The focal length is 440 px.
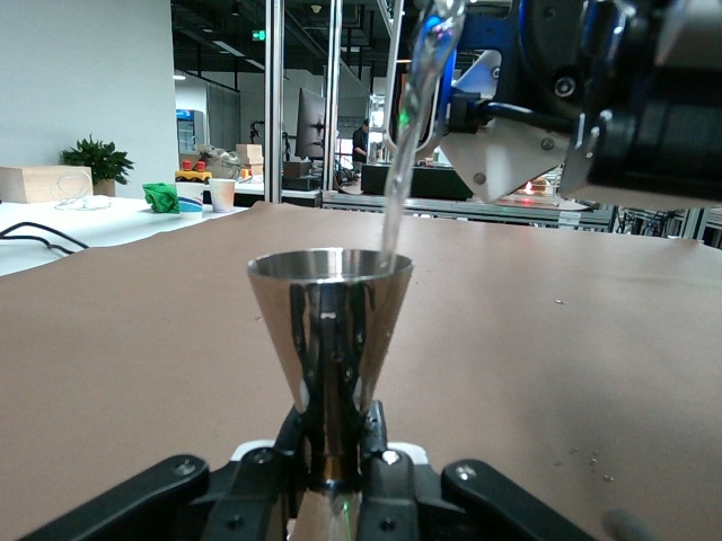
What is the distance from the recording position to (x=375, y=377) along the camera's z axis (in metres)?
0.123

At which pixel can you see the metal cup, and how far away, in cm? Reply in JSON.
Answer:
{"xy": [329, 339], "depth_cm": 10.8}

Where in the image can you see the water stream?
(401, 196)

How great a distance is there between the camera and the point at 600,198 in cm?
16.6

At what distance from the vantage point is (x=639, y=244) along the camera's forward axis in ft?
3.416

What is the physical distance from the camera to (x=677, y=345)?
44.1 centimetres

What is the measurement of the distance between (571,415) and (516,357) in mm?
89

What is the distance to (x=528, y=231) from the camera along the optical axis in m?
1.119

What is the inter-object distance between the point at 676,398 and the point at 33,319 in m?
0.562

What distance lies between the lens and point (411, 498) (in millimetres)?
96

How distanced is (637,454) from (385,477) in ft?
0.768

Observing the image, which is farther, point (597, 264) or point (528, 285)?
point (597, 264)

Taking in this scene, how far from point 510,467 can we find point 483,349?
164 mm

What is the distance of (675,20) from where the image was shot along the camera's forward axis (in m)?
0.132

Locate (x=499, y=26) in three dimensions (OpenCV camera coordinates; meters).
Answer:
(0.067, -0.124, 0.215)

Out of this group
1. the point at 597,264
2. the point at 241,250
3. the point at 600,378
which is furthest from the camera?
the point at 597,264

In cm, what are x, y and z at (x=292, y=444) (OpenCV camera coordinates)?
(-2.1, 5.0, 12.9)

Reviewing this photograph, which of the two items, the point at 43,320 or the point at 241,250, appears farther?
the point at 241,250

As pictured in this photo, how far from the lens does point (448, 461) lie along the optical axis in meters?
0.251
